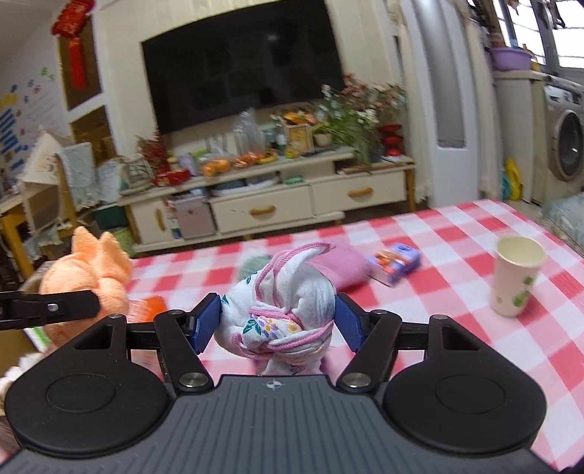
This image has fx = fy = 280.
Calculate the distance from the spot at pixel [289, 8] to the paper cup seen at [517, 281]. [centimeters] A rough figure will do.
The distance is about 167 centimeters.
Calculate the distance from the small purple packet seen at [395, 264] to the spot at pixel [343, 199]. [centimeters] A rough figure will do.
The distance is about 110 centimeters.
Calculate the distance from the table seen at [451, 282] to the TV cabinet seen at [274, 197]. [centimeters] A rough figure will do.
The distance is about 115 centimeters.
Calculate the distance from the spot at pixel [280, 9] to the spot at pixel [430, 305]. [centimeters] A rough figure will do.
The distance is about 165 centimeters.
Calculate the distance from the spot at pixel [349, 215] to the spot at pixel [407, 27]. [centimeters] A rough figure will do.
The distance is about 108 centimeters.
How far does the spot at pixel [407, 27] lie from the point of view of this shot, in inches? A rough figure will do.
Looks like 40 inches.
